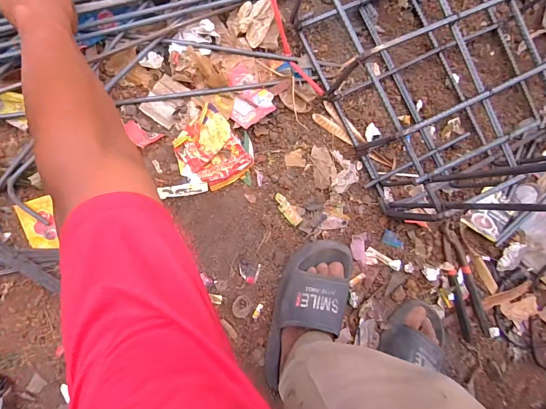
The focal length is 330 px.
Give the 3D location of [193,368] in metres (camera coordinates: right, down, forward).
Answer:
(-0.040, 0.082, 0.165)

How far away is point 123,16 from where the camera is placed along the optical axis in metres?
0.527

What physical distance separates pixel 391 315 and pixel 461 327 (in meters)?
0.142

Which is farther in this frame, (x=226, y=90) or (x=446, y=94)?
(x=446, y=94)

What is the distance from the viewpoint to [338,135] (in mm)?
600

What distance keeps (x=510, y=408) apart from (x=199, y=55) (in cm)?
91.4

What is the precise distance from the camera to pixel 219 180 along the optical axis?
1.786 ft

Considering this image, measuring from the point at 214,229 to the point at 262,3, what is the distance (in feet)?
1.282

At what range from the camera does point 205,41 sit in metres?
0.549

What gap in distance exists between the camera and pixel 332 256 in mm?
567

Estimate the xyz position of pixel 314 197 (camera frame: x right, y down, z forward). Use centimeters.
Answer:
(7.5, -1.3, 58.6)

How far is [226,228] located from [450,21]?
1.475ft

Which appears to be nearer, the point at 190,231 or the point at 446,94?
the point at 190,231

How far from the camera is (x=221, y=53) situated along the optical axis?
56.9 centimetres

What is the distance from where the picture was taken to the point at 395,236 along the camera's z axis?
2.033 feet

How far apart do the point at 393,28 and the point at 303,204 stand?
0.373m

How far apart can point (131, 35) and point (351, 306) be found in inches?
23.12

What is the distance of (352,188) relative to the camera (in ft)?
1.938

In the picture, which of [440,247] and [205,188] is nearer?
[205,188]

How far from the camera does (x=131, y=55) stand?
53.3 cm

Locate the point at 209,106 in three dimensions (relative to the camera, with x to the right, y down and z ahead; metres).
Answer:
(-0.102, -0.157, 0.527)
